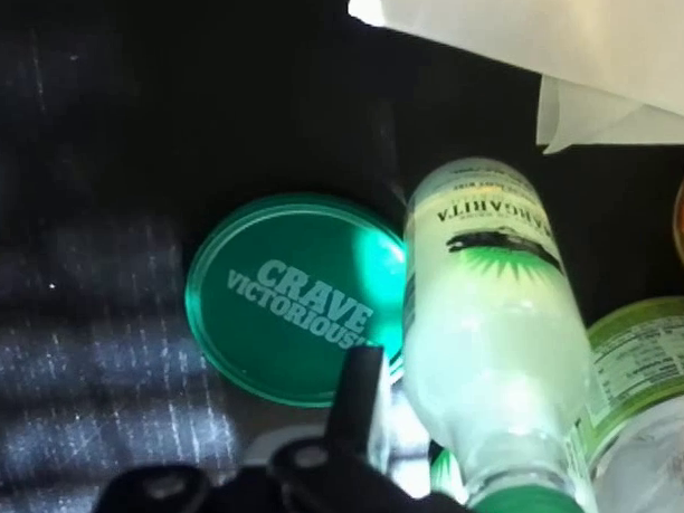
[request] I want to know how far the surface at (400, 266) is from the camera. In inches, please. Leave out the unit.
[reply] 11.6
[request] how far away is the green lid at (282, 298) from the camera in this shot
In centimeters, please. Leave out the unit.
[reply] 30.2
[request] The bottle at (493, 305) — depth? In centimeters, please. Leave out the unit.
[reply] 19.3
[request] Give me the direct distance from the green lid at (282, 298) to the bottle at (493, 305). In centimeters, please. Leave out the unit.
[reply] 12.4
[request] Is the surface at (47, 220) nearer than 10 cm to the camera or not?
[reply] No.
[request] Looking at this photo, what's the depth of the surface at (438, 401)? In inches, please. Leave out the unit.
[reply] 7.4
